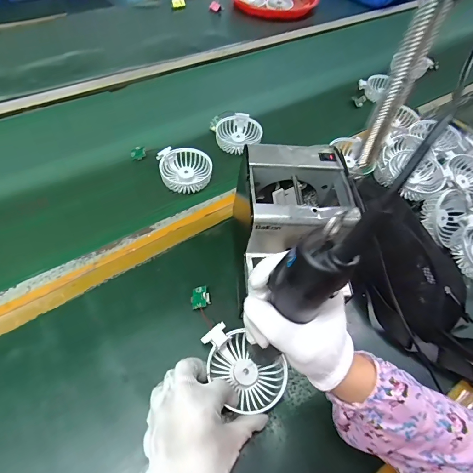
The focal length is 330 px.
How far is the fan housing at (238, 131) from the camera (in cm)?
63.9
